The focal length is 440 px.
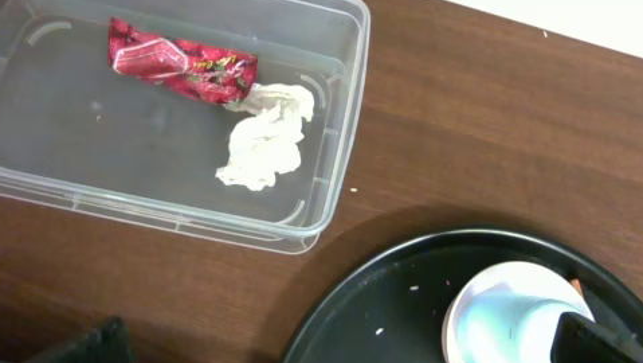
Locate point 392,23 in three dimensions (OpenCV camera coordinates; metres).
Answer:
(0.075, -0.165, 0.452)

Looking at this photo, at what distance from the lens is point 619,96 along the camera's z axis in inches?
17.53

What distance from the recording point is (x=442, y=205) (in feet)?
1.297

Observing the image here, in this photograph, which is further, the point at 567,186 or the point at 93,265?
the point at 567,186

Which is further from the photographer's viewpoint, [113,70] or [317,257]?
[113,70]

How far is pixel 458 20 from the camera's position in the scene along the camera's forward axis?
0.459 meters

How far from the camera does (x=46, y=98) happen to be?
39.7 centimetres

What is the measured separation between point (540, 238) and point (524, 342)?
11.6cm

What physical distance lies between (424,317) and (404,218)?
87mm

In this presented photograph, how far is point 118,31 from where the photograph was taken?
1.305ft

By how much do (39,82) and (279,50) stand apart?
0.216m

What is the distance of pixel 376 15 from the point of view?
0.454 m

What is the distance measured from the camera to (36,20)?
0.415m

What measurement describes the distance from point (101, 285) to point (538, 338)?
1.081ft

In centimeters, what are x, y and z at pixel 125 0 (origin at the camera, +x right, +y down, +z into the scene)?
(-17.6, -16.3, 40.1)

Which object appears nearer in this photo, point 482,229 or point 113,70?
point 482,229

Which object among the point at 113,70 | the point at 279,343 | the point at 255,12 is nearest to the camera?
the point at 279,343

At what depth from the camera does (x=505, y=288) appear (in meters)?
0.329

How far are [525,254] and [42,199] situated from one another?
1.364 feet

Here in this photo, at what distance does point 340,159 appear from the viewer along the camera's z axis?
1.165 feet

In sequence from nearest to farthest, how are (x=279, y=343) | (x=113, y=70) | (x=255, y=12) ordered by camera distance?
1. (x=279, y=343)
2. (x=255, y=12)
3. (x=113, y=70)

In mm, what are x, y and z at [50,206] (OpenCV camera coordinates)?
(-223, 21, 370)

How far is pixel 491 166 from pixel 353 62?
0.179 m
